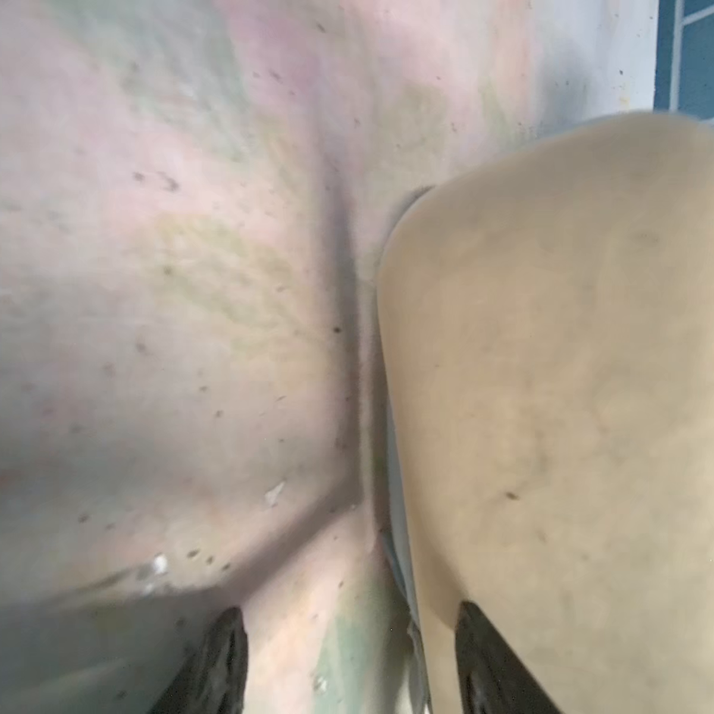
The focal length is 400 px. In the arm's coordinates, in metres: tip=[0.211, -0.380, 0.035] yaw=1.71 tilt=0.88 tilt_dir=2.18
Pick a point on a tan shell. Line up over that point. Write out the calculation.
Tan shell: pixel (584, 402)
Going straight down, the gripper lands at: (302, 578)
Offset right in the image ≈ 0.023 m
Offset up in the image ≈ 0.048 m
Image right, in the arm's axes = (cos(yaw), sin(yaw)) = (cos(1.71), sin(1.71)) = (-0.139, 0.990)
Image up, in the arm's axes = (-sin(yaw), cos(yaw)) = (-0.990, -0.139)
Move = offset right × image right + offset up × image up = 0.023 × (-0.139, 0.990) + 0.048 × (-0.990, -0.139) = (-0.051, 0.016) m
New position = tip + move = (0.211, -0.380) + (-0.051, 0.016) = (0.160, -0.364) m
Distance to move = √((-0.051)² + 0.016²) = 0.053 m
Already lined up (within 0.02 m)? 0.053 ≥ 0.02, so no
